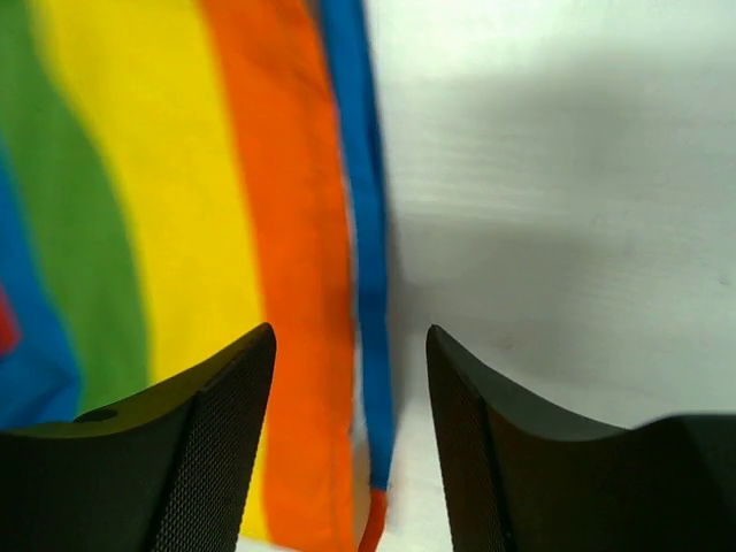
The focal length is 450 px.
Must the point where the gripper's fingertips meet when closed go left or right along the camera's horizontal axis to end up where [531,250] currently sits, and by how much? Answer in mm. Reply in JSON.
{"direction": "right", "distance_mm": 60}

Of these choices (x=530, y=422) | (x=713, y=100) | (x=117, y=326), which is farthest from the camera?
(x=117, y=326)

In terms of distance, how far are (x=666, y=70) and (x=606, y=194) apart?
1.35 inches

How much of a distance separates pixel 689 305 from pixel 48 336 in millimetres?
299

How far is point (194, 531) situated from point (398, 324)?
116 mm

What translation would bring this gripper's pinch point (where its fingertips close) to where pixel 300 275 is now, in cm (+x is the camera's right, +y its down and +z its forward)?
(-2.1, -1.9, 2.8)

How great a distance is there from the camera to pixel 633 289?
14.1 centimetres

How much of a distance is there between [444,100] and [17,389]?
0.294m

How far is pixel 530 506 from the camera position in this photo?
5.7 centimetres

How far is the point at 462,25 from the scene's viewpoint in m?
0.125

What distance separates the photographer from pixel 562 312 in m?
0.154

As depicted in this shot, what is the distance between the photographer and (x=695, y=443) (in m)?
0.032

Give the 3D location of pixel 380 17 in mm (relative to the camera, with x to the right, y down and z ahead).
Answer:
(3, -78, 132)

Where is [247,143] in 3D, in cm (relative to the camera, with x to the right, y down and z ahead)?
(-4.5, -5.0, 16.3)

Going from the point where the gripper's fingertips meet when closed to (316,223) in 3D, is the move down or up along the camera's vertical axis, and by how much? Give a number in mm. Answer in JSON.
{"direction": "up", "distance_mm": 38}

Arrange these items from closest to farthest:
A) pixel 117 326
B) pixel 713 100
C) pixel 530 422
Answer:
pixel 530 422 → pixel 713 100 → pixel 117 326

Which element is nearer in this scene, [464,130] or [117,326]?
[464,130]

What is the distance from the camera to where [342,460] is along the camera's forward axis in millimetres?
212

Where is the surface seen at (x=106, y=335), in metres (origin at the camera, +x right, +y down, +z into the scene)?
(-0.140, 0.029, 0.234)

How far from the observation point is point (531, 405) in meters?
0.081

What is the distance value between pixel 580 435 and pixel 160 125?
17.7cm

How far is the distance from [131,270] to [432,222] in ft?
0.480

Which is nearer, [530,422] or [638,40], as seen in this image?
[530,422]

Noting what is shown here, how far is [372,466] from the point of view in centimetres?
22.3

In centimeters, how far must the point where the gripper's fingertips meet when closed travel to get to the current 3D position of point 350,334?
3.7

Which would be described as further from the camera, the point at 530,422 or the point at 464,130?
the point at 464,130

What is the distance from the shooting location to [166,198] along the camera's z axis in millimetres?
187
